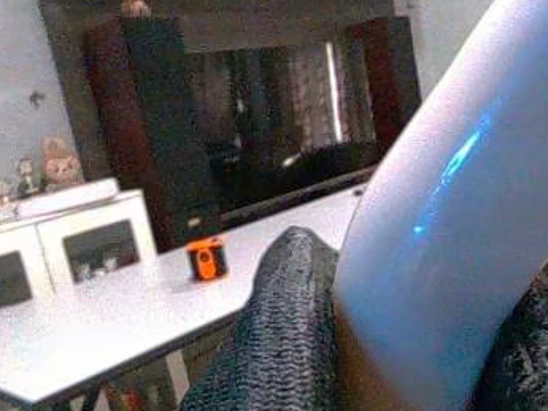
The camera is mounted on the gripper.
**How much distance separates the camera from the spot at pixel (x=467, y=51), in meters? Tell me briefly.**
Looks like 0.073 m.

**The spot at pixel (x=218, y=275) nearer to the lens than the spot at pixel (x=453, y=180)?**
no

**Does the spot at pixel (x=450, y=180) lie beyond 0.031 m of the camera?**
yes

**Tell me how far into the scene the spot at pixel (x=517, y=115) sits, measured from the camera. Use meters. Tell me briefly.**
I'd say 0.065 m.

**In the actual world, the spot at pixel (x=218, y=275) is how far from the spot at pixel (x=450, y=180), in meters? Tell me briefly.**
1.190 m or so.

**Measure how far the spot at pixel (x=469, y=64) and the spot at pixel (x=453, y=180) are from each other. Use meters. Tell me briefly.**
approx 0.014 m

